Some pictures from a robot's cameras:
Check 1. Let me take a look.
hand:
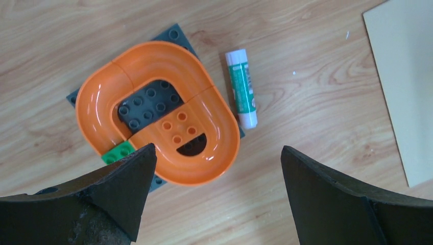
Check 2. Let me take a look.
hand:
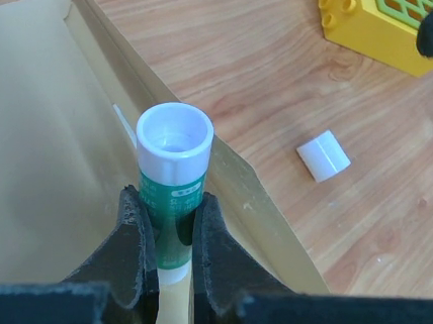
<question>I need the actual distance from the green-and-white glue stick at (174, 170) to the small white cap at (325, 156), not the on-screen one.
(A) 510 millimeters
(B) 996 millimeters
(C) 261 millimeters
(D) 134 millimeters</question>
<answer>(D) 134 millimeters</answer>
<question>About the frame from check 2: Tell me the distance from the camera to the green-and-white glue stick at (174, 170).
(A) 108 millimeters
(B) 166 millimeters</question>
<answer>(A) 108 millimeters</answer>
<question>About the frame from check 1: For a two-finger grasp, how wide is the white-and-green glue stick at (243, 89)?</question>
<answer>18 millimeters</answer>
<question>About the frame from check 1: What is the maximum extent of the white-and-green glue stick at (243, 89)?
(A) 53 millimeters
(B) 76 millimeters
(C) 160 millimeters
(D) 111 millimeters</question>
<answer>(B) 76 millimeters</answer>
